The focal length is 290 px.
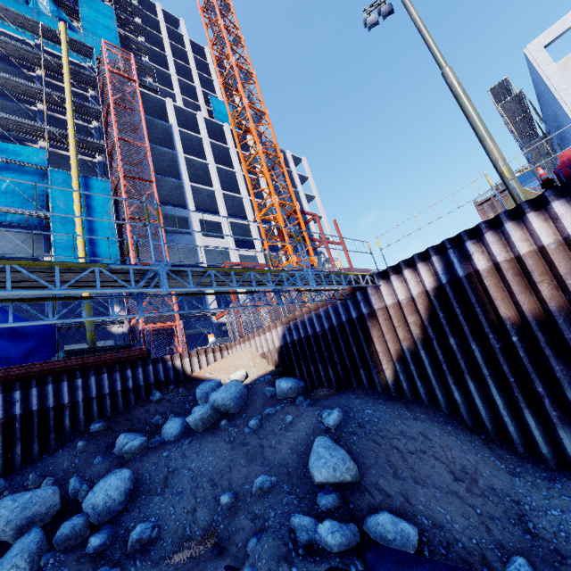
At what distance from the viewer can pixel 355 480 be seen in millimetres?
7090

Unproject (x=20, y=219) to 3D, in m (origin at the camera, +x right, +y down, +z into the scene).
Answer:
(-17.88, -4.48, 19.23)

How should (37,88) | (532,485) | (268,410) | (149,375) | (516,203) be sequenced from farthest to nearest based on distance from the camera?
1. (37,88)
2. (149,375)
3. (268,410)
4. (516,203)
5. (532,485)

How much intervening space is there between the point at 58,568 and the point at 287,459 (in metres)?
5.78

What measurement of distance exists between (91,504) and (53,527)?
3.92 feet

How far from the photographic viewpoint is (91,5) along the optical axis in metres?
35.4

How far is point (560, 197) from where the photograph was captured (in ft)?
22.9

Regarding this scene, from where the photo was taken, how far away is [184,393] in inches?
568

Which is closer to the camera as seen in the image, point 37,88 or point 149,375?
point 149,375

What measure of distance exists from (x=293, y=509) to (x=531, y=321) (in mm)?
7531

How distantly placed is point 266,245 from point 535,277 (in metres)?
17.6

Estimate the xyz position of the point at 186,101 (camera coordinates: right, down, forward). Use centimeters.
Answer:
(-1522, -2819, 4369)

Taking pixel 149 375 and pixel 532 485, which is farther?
pixel 149 375

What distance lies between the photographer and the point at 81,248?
19875 mm

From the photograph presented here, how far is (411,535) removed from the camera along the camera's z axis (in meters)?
5.79

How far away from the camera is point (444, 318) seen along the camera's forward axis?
347 inches

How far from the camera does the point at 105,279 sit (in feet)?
17.2

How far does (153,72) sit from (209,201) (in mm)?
20663

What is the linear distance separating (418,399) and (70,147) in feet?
94.2

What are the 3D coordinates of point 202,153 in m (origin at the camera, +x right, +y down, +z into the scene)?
(-11.14, -17.88, 38.53)

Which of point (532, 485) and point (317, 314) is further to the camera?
point (317, 314)

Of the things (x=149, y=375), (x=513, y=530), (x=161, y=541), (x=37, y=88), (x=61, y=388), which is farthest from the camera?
(x=37, y=88)

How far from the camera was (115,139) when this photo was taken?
24391 mm
